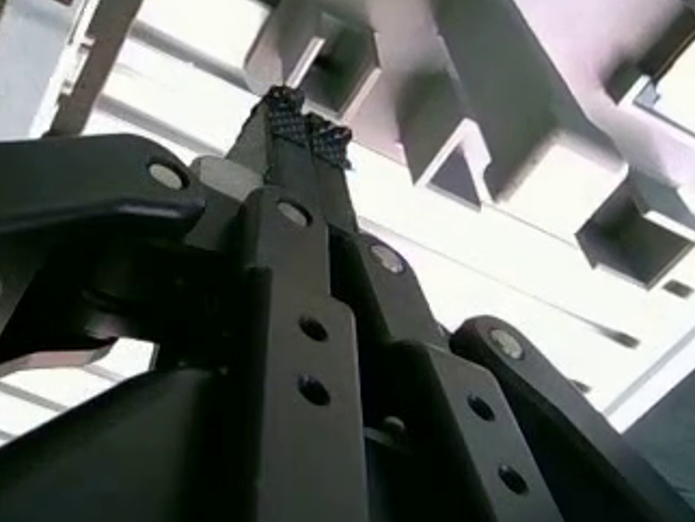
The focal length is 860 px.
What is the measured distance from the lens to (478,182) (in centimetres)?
41.3

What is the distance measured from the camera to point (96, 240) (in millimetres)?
101

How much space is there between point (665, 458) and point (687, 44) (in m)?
1.59

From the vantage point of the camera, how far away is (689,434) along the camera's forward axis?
1.77 m

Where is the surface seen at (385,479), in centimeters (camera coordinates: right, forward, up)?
(0.4, 9.1, -2.2)

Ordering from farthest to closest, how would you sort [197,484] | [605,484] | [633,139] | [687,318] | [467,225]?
[687,318] > [467,225] > [633,139] > [605,484] > [197,484]

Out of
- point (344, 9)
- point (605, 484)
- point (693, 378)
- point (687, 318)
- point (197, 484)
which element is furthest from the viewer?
point (693, 378)

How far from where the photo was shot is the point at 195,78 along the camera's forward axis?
1.226 ft

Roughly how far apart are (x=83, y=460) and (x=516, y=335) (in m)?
0.07

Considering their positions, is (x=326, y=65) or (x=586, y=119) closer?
(x=586, y=119)

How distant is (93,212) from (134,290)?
1.4cm

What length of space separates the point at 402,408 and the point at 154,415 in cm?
3.3

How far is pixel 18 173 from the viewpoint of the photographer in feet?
0.31

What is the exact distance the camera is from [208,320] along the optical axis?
0.360 ft

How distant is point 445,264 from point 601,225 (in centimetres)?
7.6

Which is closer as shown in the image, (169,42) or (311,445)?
(311,445)

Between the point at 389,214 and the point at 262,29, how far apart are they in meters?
0.12

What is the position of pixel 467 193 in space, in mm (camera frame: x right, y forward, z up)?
(50, 377, 30)

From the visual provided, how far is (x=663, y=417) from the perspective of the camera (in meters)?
1.74

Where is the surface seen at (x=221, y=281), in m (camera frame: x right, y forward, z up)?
(-0.016, 0.110, -0.003)

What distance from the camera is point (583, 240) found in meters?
0.41

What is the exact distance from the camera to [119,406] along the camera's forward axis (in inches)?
3.13

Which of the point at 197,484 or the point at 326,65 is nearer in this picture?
the point at 197,484
